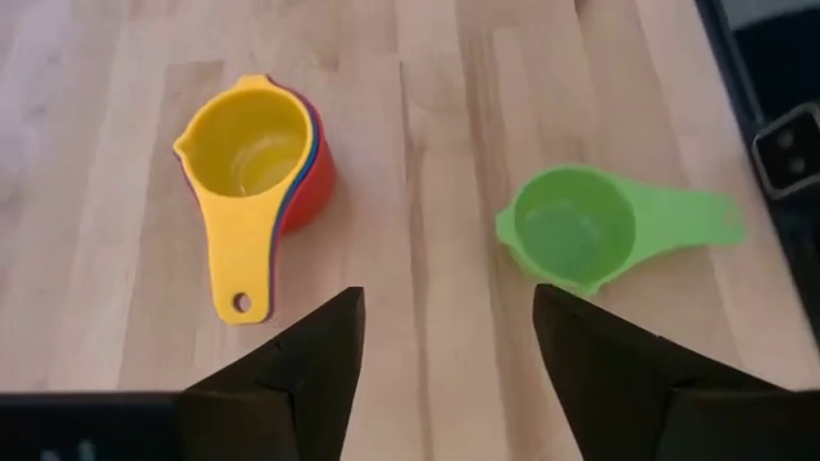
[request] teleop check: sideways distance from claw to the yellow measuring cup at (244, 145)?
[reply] 12.1 cm left
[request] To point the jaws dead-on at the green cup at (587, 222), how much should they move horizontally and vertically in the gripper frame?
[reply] 10.0 cm right, then 2.7 cm down
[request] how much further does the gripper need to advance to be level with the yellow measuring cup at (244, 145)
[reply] 17.7 cm
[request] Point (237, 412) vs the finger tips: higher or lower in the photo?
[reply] lower
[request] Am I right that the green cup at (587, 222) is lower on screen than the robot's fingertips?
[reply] no
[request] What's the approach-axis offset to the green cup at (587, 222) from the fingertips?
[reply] 15.4 cm
